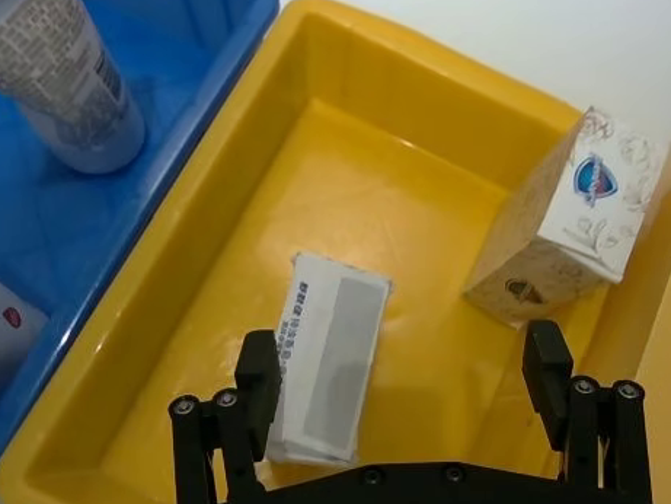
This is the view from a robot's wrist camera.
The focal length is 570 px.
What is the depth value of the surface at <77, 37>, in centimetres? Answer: 22.4cm
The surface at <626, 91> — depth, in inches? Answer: 13.1in
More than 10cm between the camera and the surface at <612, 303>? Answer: yes
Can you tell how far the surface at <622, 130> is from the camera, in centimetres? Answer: 20.9cm
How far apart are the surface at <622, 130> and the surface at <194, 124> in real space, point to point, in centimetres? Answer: 16.8cm
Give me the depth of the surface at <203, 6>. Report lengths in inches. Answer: 11.2in
